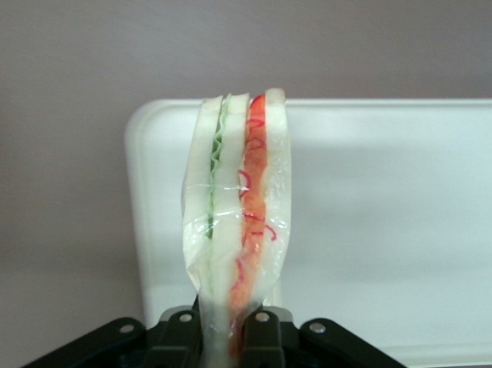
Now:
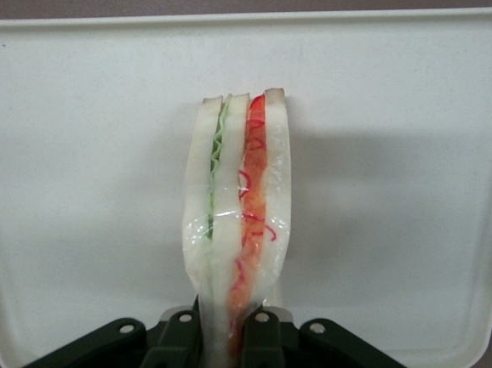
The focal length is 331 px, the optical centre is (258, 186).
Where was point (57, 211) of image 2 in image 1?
hidden
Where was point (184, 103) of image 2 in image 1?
[327, 157]
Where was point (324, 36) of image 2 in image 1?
[430, 113]
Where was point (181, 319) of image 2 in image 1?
on the gripper
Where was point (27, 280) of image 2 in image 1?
[185, 289]
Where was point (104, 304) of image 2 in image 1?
hidden
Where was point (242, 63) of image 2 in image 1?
[371, 130]
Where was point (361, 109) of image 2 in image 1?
[451, 163]
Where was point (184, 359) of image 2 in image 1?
on the gripper
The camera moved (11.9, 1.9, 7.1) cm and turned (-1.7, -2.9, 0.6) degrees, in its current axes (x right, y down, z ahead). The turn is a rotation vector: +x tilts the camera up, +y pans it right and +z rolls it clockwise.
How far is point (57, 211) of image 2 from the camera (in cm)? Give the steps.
Same point in image 1: hidden, so can't triangulate
Depth ≈ 22.8 cm
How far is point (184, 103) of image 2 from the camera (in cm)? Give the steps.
Same point in image 1: (327, 157)
Lens distortion: small
Corrected for the turn = (327, 157) rotated by (1.7, 2.9, -0.6) degrees = (345, 146)
Parallax in x = 345 - 184 = 161 px
Pixels from centre = 345 - 258 = 87 px
Depth = (focal length · move right - pixels from centre · move ahead) / parallax = (331 · 11.9 - 87 · 7.1) / 161 = (3938.9 - 617.7) / 161 = 3321.2 / 161 = 20.6 cm
